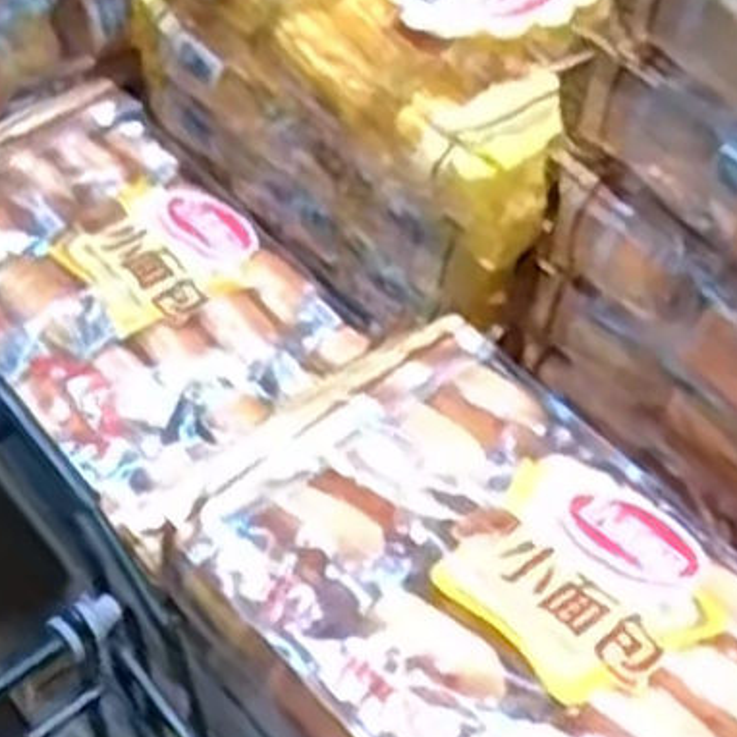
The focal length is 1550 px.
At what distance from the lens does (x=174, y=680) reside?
738 millimetres

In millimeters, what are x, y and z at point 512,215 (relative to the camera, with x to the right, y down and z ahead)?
(67, -72, 732)

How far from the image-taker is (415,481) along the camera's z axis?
2.359ft

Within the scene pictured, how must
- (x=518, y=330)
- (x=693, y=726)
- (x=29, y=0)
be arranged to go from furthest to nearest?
(x=29, y=0) > (x=518, y=330) > (x=693, y=726)

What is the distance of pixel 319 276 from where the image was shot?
2.882ft

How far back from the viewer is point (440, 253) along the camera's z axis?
0.78m

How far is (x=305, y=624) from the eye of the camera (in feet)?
2.20

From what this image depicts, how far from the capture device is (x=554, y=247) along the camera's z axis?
737 millimetres

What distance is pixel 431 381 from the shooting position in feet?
2.46

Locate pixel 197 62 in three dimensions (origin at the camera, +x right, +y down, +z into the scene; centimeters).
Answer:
(-9.8, -17.5, 87.4)

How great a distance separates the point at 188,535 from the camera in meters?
0.70

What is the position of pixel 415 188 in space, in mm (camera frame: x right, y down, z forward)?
(23, -89, 761)

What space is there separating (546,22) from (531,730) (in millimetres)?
358

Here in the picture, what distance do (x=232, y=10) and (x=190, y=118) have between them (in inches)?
4.96

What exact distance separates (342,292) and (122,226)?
0.14 meters

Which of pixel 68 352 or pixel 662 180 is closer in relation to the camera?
pixel 662 180

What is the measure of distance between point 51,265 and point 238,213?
0.372ft

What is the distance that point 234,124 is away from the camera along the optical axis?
2.950ft

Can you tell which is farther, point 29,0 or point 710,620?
point 29,0

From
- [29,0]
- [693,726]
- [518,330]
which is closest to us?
[693,726]

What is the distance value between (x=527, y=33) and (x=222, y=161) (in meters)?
0.22

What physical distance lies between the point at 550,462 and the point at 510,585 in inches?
2.85

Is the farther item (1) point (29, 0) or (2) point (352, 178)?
(1) point (29, 0)
